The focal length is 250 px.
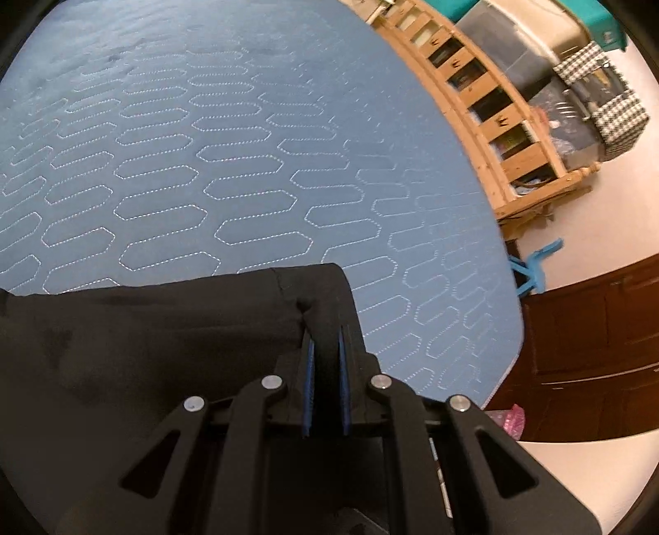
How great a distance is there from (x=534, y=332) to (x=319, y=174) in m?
2.02

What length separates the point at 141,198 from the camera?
12.0 cm

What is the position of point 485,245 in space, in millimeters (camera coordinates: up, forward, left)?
(36, 293, -209)

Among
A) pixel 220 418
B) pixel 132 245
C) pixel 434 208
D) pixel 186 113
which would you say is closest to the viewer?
pixel 220 418

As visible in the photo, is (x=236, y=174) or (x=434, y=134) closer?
(x=236, y=174)

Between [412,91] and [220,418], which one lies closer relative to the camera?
[220,418]

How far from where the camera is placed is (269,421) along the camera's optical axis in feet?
0.22

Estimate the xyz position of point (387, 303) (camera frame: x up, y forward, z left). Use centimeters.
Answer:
(-2.3, 18.6, -4.4)

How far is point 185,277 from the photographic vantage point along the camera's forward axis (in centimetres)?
12.5

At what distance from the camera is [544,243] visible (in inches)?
54.91

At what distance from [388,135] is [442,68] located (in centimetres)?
124.6

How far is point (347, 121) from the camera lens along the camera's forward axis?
0.728ft

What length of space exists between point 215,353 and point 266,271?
0.184 ft

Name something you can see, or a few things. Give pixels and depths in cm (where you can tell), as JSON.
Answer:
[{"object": "dark wooden cabinet", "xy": [597, 350]}, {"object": "black pants", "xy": [165, 329], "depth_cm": 11.4}, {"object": "blue quilted bed", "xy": [206, 144], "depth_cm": 14.8}]

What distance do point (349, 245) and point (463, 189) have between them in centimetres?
22.4

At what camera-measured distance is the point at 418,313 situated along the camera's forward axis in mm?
199

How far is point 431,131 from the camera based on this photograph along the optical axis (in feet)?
1.01

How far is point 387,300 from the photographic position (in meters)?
0.19
